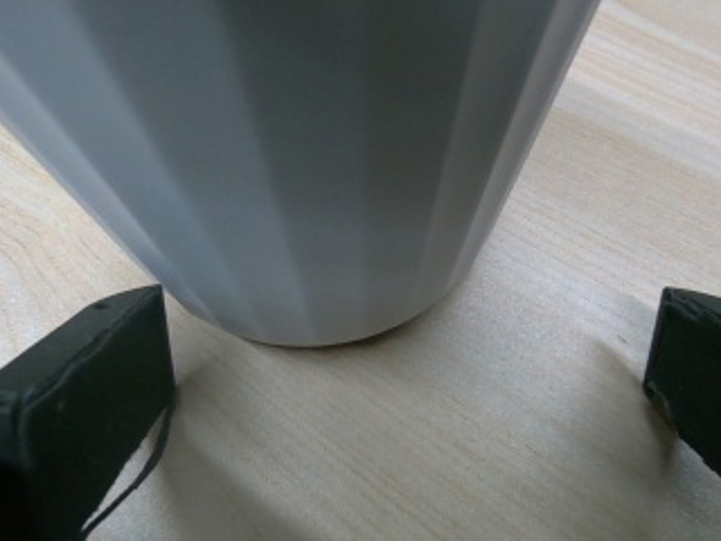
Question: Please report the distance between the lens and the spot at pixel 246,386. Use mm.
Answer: 100 mm.

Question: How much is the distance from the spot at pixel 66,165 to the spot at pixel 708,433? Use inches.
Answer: 3.7 in.

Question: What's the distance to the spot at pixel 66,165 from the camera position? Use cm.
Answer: 5.6 cm.

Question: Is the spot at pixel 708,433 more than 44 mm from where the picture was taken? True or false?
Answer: True.

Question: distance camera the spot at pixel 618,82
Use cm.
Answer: 13.5 cm.

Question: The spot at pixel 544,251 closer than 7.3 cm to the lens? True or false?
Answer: False.

